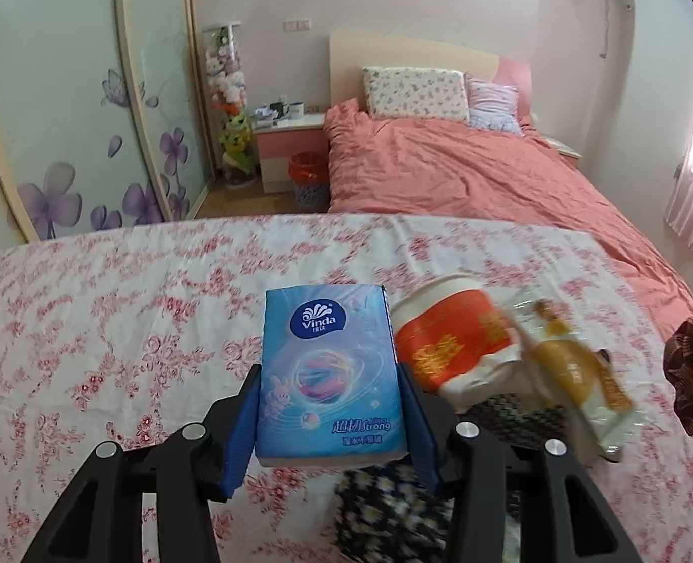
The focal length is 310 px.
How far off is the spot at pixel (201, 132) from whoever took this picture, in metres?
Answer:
1.792 metres.
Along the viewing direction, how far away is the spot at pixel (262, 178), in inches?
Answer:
72.7 inches.
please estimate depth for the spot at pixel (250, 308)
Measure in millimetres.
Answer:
258 millimetres.
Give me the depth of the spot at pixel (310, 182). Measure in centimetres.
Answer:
163.7 centimetres.
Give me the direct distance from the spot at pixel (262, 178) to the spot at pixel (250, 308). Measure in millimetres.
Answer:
1782 millimetres.
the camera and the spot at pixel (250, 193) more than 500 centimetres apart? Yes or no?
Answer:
No.
